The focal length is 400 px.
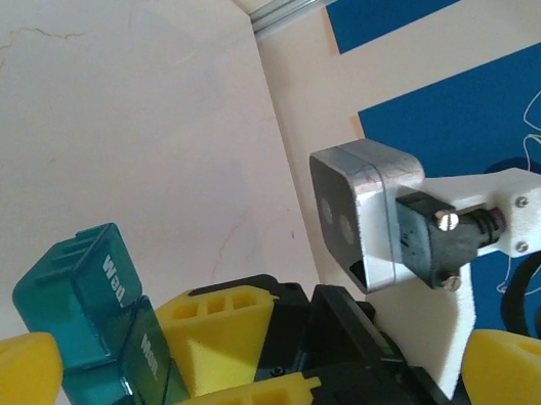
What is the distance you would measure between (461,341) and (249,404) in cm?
6.7

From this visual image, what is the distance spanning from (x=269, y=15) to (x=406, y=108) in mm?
310

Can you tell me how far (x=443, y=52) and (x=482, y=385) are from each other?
678 mm

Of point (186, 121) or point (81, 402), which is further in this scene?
point (186, 121)

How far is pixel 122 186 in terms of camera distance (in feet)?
1.07

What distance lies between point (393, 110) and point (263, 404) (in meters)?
0.65

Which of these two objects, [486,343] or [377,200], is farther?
[377,200]

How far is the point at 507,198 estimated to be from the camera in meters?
0.11

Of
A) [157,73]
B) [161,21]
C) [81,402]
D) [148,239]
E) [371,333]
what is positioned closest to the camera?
[81,402]

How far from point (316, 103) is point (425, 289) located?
645 millimetres

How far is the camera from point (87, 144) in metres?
0.31

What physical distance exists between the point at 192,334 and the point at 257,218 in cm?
37.7

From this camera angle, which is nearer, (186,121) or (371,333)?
(371,333)

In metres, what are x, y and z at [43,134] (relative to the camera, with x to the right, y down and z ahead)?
(-0.158, -0.047, 0.272)

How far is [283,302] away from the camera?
0.534 ft

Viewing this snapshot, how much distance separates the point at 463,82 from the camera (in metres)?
0.65

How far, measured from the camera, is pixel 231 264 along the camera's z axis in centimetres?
43.9

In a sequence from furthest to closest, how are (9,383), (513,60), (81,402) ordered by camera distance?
1. (513,60)
2. (81,402)
3. (9,383)

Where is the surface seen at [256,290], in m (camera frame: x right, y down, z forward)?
(-0.006, 0.037, 0.170)

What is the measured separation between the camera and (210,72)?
1.743 feet

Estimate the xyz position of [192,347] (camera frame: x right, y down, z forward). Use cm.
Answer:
(-3.1, 5.7, 15.7)

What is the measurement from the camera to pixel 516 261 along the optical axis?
0.61m

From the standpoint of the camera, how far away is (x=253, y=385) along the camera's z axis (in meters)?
0.12
